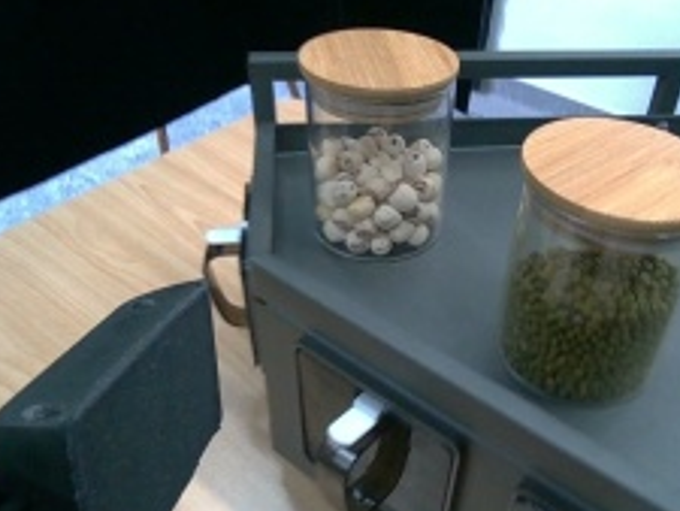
**Question:** Which of the point at (10,306) or the point at (346,394) is the shorter distance from the camera?
**Answer:** That would be the point at (346,394).

**Question:** Is the distance from the camera to the point at (191,276) greater than the distance to the point at (388,461)? Return a boolean.
**Answer:** True

**Question:** Need the farther of the point at (80,473) and the point at (421,424) from the camera.
**Answer:** I'd go with the point at (421,424).

**Question:** Calculate the distance from the point at (80,473) to the point at (191,276).
**Answer:** I'd say 438 millimeters.

**Question:** Depth to the point at (80,273), please.
**Answer:** The depth is 504 millimeters.

**Question:** What's the length of the vector from the point at (388,461) to the point at (421,424)?
**Answer:** Roughly 34 millimeters in a straight line.

**Question:** how far between the point at (80,273) and the point at (346,394)
**Answer:** It comes to 303 millimeters.

